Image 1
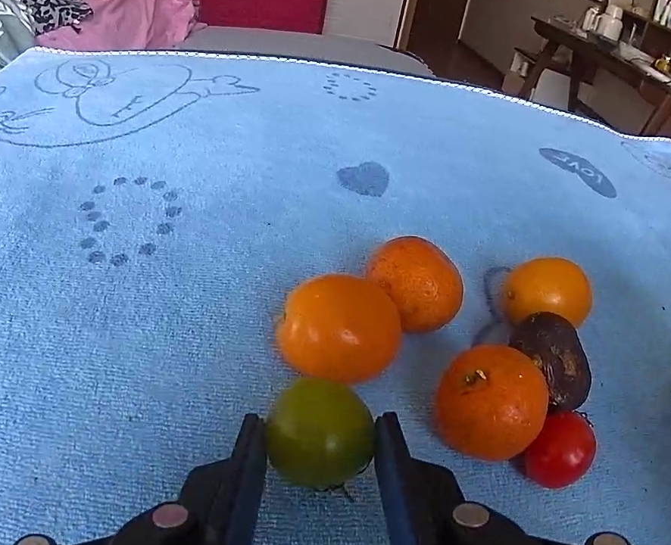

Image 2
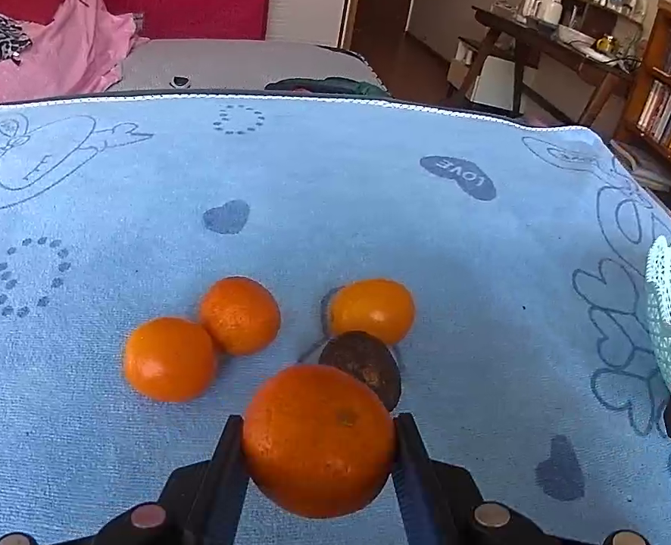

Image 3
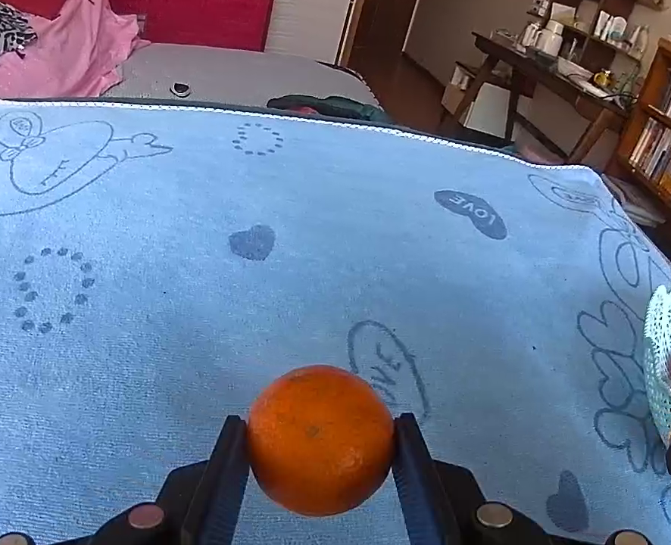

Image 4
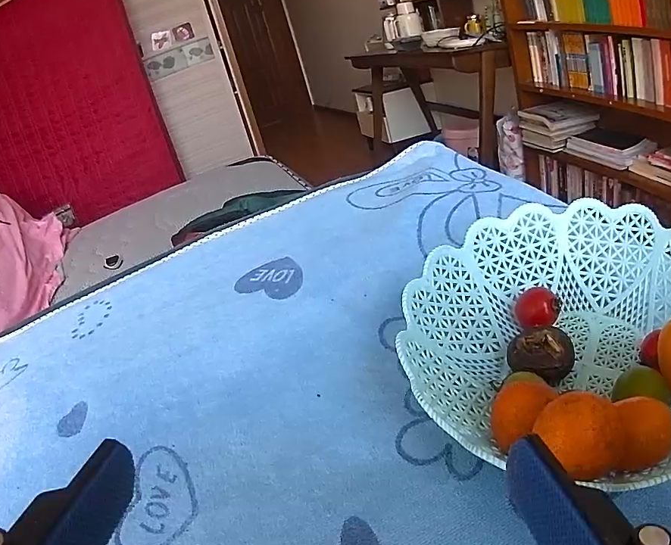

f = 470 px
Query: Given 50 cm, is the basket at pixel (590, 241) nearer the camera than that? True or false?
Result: True
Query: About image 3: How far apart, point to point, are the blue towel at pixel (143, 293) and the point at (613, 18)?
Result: 242.8 cm
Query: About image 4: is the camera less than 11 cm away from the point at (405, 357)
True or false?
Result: False
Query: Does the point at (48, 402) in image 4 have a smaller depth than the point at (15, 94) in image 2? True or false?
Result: True
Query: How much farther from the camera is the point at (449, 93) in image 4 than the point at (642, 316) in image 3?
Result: 226.9 cm
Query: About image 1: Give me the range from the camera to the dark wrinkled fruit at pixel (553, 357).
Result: 15.6 cm
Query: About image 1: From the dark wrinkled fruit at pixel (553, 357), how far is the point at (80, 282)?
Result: 18.4 cm
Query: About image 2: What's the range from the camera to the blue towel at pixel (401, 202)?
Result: 34.7 cm
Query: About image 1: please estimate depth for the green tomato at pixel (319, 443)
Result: 11.0 cm
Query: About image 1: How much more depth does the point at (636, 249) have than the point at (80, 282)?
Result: 10.9 cm
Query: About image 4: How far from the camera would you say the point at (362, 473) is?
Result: 23.6 cm
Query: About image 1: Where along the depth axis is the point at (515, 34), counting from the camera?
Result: 347.1 cm
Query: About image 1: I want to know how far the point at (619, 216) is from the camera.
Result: 30.5 cm
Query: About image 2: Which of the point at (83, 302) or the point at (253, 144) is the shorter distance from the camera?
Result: The point at (83, 302)
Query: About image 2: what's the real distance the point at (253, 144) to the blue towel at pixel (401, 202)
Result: 13.3 cm
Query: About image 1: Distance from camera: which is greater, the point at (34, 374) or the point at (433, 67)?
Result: The point at (433, 67)
